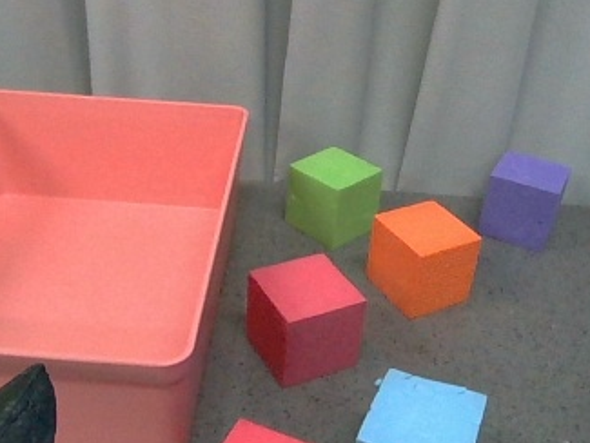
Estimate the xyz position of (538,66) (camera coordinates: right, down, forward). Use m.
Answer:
(0.226, -0.144, 0.685)

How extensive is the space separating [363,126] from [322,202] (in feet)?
0.42

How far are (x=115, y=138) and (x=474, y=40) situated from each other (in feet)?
1.08

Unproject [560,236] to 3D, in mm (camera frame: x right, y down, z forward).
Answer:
(247, 15, 678)

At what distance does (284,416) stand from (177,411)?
104mm

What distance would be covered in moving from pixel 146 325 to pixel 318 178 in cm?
19.5

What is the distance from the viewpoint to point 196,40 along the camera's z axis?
0.67 metres

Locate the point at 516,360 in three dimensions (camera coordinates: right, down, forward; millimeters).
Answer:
(162, 102, 526)

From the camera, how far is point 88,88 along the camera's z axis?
0.73 m

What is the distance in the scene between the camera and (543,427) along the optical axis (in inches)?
18.51

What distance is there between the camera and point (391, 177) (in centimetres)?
73.9

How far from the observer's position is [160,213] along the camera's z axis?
66.0 centimetres

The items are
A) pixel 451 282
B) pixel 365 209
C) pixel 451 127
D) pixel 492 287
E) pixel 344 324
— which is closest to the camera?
pixel 344 324

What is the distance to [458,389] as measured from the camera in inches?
16.18

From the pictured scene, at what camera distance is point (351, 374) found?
50.0 cm

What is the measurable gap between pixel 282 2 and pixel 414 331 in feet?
1.06

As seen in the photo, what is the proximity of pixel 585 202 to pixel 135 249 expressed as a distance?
17.65 inches

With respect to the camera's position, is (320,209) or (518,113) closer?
(320,209)

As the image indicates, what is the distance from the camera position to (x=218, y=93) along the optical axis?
69.8 cm

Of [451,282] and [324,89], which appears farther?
[324,89]

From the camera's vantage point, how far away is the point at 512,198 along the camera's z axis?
0.65 metres

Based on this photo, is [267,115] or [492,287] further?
[267,115]

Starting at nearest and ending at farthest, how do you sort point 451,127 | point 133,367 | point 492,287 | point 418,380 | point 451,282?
point 133,367, point 418,380, point 451,282, point 492,287, point 451,127
